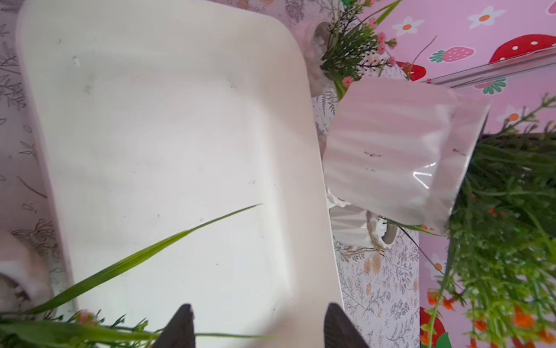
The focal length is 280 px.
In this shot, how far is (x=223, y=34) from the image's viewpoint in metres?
0.28

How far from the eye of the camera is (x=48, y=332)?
12.5 centimetres

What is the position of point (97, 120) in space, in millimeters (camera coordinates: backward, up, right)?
(-221, 42, -152)

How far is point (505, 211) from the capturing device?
0.522 feet

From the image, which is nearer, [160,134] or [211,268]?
[160,134]

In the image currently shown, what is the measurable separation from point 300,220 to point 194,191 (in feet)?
0.46

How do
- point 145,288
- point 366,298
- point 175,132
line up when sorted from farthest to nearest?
point 366,298 > point 175,132 > point 145,288

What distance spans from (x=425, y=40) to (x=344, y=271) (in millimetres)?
547

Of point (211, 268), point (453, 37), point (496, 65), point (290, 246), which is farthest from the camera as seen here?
point (496, 65)

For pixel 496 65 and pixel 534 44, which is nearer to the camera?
pixel 534 44

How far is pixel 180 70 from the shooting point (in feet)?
0.90

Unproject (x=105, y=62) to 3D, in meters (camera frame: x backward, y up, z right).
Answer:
(-0.226, 0.090, -0.150)

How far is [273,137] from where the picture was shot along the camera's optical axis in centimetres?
36.5

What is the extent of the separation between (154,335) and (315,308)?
0.872 ft

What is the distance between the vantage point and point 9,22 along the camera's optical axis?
18.5 centimetres

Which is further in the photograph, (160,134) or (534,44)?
(534,44)

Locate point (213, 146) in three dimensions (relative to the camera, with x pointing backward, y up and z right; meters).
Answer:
(-0.301, 0.028, -0.072)

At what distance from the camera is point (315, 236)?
0.35m

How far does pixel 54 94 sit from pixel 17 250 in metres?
0.12

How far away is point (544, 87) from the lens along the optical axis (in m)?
0.68

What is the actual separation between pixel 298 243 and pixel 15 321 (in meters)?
0.28

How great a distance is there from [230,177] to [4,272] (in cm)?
20.5

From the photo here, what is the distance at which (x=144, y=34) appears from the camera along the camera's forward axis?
234mm
